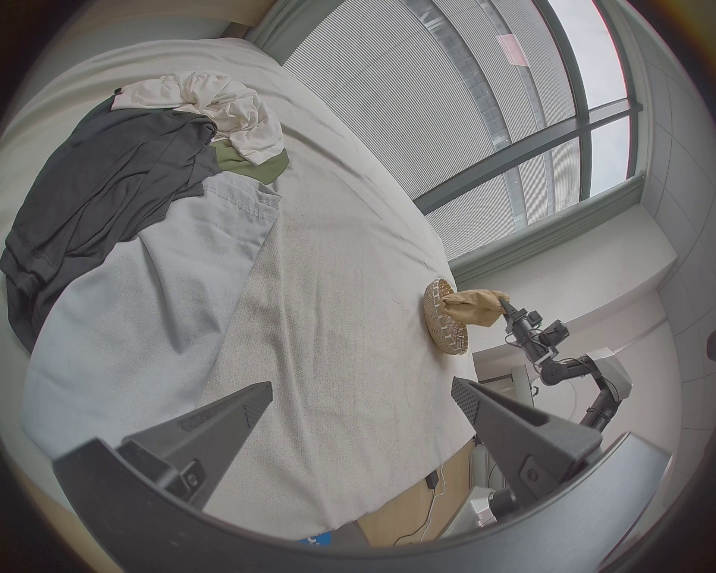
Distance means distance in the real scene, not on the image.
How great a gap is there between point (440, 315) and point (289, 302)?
434mm

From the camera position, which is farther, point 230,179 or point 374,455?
point 374,455

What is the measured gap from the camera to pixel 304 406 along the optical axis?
0.219 meters

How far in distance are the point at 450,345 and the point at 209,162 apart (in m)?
0.687

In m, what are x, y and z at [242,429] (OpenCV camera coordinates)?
(-0.049, 0.061, 0.064)

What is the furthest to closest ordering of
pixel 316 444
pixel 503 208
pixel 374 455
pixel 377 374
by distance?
pixel 503 208 > pixel 377 374 > pixel 374 455 > pixel 316 444

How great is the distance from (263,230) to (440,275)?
3.070 feet

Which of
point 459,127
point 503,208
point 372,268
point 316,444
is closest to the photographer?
point 316,444

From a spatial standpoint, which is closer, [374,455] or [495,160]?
[374,455]

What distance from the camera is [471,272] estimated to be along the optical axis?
71.15 inches

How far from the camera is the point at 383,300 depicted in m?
0.460

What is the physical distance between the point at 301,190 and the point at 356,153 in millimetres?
554

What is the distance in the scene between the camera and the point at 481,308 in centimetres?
51.9

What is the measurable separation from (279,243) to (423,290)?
54.8 centimetres

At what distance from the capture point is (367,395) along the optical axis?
1.012 feet

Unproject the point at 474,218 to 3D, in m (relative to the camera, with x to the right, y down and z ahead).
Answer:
(0.995, -0.583, 1.437)

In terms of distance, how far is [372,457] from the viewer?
0.845 feet

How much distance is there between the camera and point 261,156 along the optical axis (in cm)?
27.8

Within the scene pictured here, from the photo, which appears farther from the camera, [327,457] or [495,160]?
[495,160]

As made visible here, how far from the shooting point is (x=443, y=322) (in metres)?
0.526

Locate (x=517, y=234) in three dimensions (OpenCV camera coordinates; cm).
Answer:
(148.1, -48.7, 143.7)

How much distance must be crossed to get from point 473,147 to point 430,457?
169.9 centimetres

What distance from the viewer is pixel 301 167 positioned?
15.63 inches
